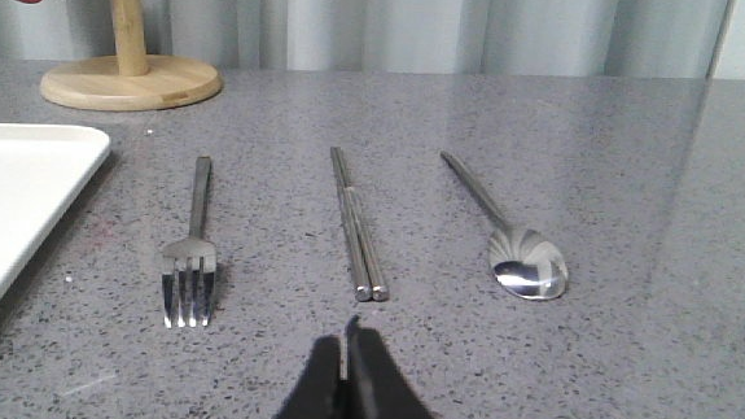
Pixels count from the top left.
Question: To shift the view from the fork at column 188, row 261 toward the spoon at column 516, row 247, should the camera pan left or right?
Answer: Right.

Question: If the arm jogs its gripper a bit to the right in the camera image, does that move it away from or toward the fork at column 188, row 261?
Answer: Away from.

